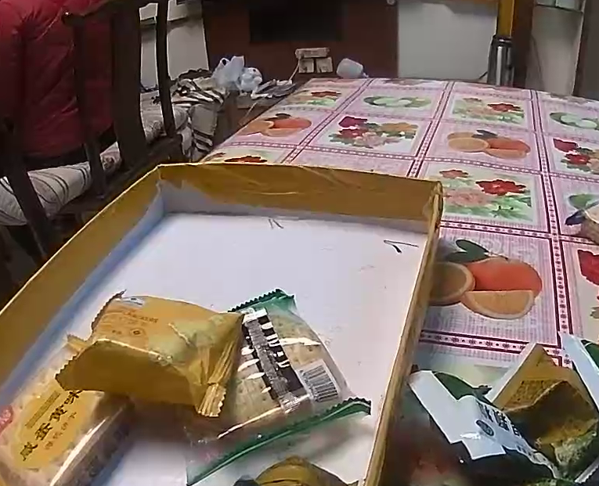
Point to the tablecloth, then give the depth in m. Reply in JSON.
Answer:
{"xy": [501, 142], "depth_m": 0.472}

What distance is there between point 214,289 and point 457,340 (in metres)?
0.149

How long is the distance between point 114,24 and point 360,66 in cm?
152.5

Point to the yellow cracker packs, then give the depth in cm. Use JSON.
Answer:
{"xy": [150, 361], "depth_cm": 18.8}

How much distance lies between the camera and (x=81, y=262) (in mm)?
306

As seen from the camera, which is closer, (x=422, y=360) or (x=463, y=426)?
(x=463, y=426)

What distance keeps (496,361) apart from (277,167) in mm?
207

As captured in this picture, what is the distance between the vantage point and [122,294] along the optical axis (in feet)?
1.005

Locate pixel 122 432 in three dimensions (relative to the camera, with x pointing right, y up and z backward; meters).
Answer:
(-0.088, -0.082, -0.206)

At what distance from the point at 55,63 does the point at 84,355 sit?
1189 millimetres

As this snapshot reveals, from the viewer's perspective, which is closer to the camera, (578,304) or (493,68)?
(578,304)

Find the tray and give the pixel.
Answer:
[400,330]

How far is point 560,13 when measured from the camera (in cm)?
185.6

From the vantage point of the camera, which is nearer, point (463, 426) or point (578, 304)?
point (463, 426)

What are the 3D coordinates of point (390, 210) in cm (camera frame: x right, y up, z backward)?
(6.1, 2.3, -32.9)

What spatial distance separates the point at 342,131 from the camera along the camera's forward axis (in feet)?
1.711

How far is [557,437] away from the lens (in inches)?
6.35

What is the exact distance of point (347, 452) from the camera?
18.8 cm

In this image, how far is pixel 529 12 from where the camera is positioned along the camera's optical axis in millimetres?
1890

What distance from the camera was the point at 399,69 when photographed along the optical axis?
2361 millimetres
